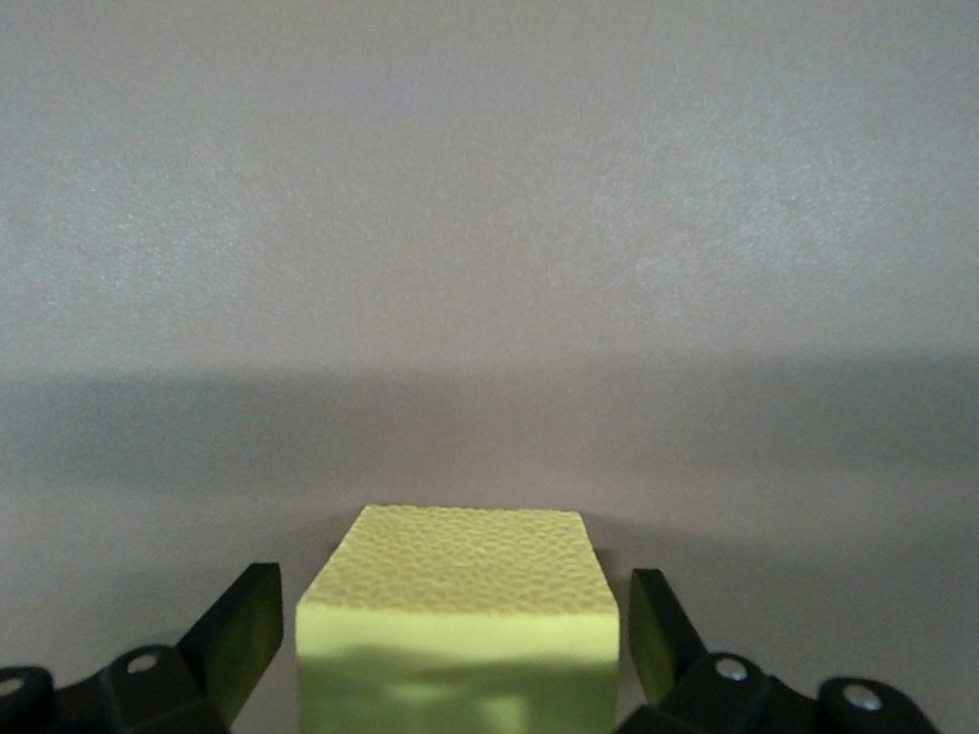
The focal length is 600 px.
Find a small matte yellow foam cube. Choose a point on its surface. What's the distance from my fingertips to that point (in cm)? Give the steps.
Where the fingertips would meet: at (457, 597), depth: about 16.4 cm
Small matte yellow foam cube: at (447, 620), depth: about 10.7 cm
Ahead = object depth - fingertip depth = 10.7 - 16.4 = -5.7 cm
Right of the fingertips: about 0.2 cm
Down from the fingertips: about -1.8 cm
Distance = sqrt(ahead^2 + right^2 + down^2) = sqrt((-5.7)^2 + 0.2^2 + (-1.8)^2) = 6.0 cm
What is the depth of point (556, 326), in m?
0.157
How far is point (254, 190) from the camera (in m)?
0.155
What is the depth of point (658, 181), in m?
0.153
